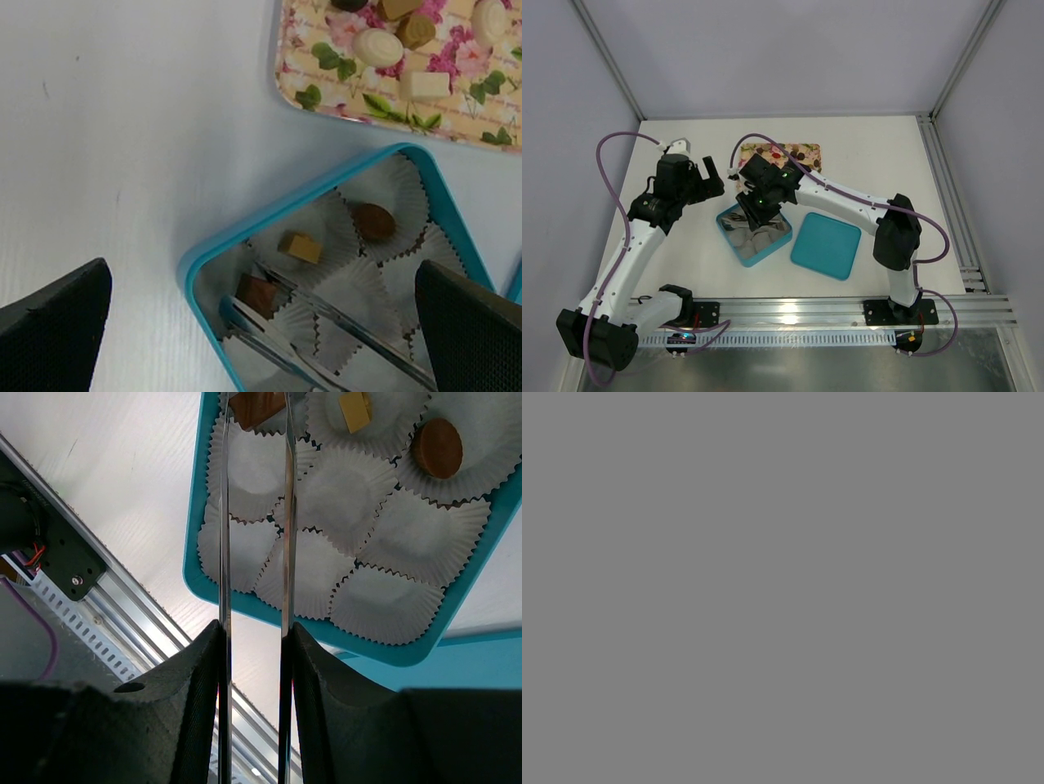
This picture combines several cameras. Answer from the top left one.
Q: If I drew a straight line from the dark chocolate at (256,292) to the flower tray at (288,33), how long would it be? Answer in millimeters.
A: 183 millimeters
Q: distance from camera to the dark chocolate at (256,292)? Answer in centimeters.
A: 32.9 centimeters
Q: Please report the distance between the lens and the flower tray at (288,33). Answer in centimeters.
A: 36.0 centimeters
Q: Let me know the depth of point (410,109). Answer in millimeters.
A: 383 millimeters
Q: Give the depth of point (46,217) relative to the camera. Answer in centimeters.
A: 31.8 centimeters
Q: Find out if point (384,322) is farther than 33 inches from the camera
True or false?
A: false
